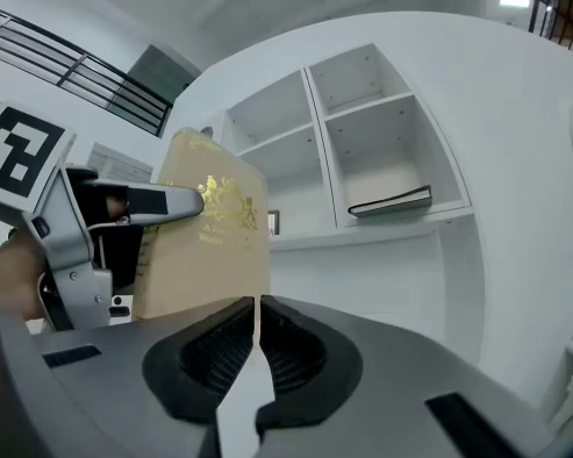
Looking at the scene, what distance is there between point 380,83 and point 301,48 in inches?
34.29

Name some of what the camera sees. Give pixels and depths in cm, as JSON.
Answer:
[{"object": "book", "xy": [210, 241], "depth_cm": 17.3}]

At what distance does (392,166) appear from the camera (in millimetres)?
569

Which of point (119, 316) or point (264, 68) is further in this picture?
point (264, 68)

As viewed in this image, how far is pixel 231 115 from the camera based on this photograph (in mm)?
718

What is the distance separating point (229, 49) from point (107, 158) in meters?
3.50

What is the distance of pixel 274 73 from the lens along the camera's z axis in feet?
3.22

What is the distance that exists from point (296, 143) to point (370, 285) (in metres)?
0.52

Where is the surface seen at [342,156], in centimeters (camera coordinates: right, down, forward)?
(21.3, -26.5, 61.5)

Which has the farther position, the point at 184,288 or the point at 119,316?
the point at 119,316

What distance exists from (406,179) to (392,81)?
331mm

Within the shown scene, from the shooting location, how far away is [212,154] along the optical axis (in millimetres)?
193

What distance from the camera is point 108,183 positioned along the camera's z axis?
0.257 feet

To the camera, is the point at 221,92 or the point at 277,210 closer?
the point at 277,210

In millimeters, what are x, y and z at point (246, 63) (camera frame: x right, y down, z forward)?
(-331, -1586, 1233)

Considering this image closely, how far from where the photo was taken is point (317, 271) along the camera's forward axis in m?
0.63

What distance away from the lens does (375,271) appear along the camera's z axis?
0.55 meters

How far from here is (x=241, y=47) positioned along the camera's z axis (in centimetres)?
259.1
